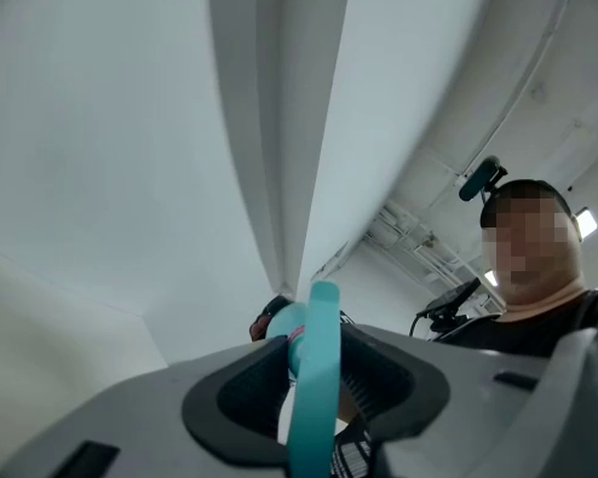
How far is pixel <242, 271> from me, looking through this camera? Use cm. Format: JSON
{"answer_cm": 92.1}
Pixel <453, 186> or pixel <459, 128>: which one is farther away from the camera? Format: JSON
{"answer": "pixel <453, 186>"}
Could you figure out which of pixel <203, 131> and pixel <199, 96> is farther away? Format: JSON
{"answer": "pixel <203, 131>"}
I need to know: is pixel <380, 211> nearer the camera than pixel <331, 225> is? Format: JSON
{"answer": false}
Can you measure pixel <453, 186> to pixel <459, 128>? Use cm. Format: JSON
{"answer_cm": 58.4}
How far apart are pixel <242, 271> and pixel <380, 211> in real space, point to point? Use cm. Format: JSON
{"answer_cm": 208.1}
